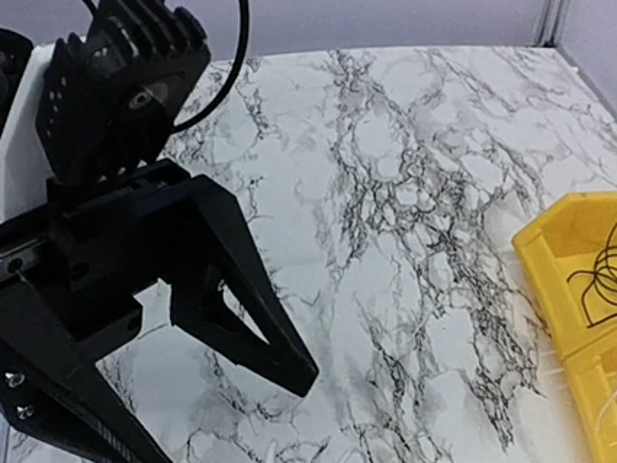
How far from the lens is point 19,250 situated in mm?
142

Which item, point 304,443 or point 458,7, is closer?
point 304,443

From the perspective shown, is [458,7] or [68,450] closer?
[68,450]

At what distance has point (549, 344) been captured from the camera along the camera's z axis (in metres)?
0.381

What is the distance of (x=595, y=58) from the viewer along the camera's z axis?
0.644 metres

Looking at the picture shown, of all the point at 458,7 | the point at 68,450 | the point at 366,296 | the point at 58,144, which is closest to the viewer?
the point at 58,144

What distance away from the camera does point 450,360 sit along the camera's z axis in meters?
0.374

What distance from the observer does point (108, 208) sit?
0.163 metres

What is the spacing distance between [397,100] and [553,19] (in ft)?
1.240

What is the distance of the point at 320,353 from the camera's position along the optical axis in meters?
0.379

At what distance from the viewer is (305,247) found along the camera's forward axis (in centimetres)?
44.6

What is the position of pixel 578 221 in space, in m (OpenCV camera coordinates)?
(0.237, -0.012, 0.397)

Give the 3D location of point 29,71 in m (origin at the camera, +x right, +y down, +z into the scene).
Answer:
(-0.072, -0.043, 0.112)

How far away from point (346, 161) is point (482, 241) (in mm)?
162

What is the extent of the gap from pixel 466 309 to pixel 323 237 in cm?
14.3

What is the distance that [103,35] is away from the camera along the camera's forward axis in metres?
0.099

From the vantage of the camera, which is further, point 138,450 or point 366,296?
point 366,296

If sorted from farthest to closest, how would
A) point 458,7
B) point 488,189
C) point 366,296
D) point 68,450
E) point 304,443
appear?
1. point 458,7
2. point 488,189
3. point 366,296
4. point 304,443
5. point 68,450

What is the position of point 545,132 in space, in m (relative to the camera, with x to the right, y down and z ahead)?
(0.288, -0.122, 0.558)

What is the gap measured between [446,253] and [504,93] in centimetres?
29.2

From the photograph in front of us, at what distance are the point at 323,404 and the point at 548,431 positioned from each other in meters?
0.177

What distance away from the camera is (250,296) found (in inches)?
6.77

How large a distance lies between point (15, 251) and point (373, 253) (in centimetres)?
33.6
